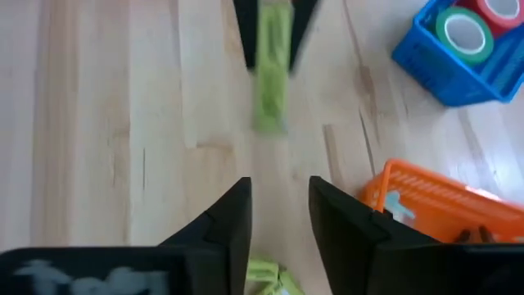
How much up or down, in tool terms, separates the jaws' aim from the red tape roll near x=501, y=12 in mm? up by 89
fingertips to the orange basket near x=452, y=207 under 330 mm? Return a boolean. True
What is the depth gap between the gripper fingertips and the blue plastic basket near x=463, y=85, along the approach direction only in mm? Digits only. 166
Distance the end effector must still advance to draw even with the red tape roll near x=501, y=12 in mm? Digits only. 207
